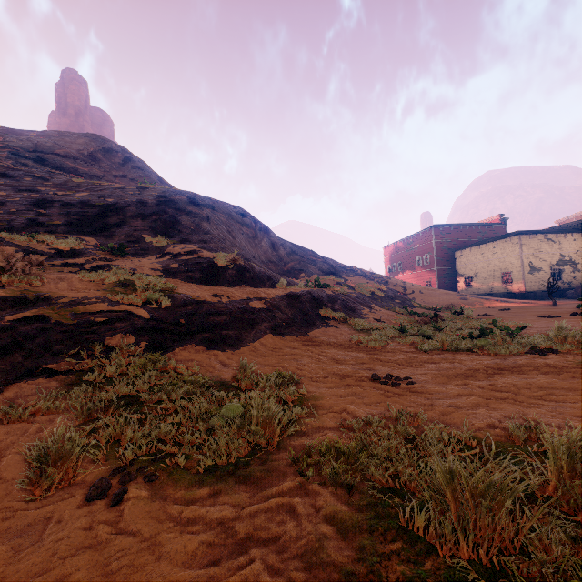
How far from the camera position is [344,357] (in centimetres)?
589

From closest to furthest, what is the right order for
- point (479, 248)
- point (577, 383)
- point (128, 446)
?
point (128, 446) → point (577, 383) → point (479, 248)

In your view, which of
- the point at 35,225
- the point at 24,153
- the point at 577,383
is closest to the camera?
the point at 577,383

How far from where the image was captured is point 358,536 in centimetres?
158

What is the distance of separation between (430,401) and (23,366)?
541 cm

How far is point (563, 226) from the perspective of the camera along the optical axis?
118 feet

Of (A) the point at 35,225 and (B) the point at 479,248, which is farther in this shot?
(B) the point at 479,248

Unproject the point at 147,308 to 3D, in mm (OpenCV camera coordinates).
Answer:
(-3030, 375, 6156)

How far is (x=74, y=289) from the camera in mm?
6582

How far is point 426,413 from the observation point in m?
3.11

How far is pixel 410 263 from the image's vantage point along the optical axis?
48719 mm

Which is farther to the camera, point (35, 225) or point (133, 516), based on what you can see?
point (35, 225)

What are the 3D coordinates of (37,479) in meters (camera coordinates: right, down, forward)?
(-1.81, 1.35, 2.08)

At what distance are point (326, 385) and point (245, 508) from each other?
2.49 meters

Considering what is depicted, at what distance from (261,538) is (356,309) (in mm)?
10882

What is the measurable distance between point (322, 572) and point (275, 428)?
60.7 inches

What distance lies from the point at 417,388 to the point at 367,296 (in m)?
13.8

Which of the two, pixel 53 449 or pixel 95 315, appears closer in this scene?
pixel 53 449

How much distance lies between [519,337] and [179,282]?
9.59 metres

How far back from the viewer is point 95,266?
854 centimetres

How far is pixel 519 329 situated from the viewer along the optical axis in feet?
25.3

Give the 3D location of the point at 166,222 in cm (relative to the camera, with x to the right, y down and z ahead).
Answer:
(-625, -346, 1466)

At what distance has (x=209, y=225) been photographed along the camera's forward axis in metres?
17.4
